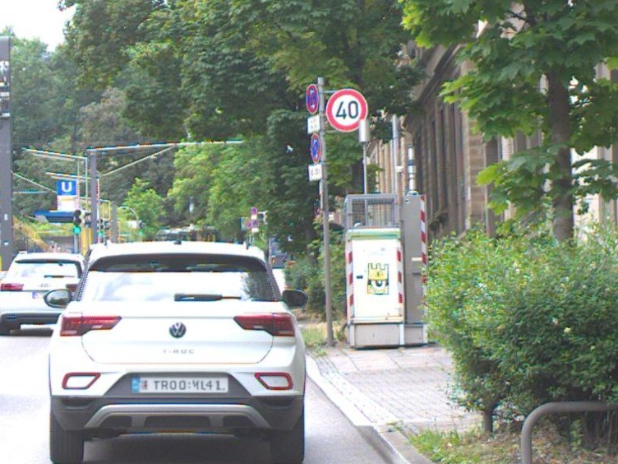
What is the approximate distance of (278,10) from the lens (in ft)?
132

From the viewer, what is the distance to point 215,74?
56.8 meters

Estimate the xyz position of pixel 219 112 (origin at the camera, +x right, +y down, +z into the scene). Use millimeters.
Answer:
(-2123, -2810, 66682)

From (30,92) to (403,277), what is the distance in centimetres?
3799

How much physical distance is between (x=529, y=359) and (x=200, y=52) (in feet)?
136

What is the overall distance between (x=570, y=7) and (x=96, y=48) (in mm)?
48105

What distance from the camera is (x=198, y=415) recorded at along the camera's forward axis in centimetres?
1827

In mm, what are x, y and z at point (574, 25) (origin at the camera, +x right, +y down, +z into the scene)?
(1576, -1214, 16830)

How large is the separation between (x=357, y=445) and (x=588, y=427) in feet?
16.4

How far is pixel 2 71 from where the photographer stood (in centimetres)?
7754

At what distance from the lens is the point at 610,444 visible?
16.1 metres

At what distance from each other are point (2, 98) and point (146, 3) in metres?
18.3

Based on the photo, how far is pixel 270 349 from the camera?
60.5ft

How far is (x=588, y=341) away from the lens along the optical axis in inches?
621

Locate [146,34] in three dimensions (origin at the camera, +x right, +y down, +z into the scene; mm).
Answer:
(-3486, -4214, 60437)

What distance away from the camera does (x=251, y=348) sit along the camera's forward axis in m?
18.4

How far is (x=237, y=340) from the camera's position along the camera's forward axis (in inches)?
724
